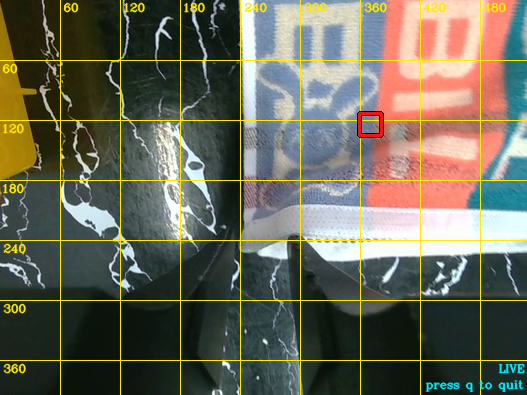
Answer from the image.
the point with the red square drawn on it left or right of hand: right
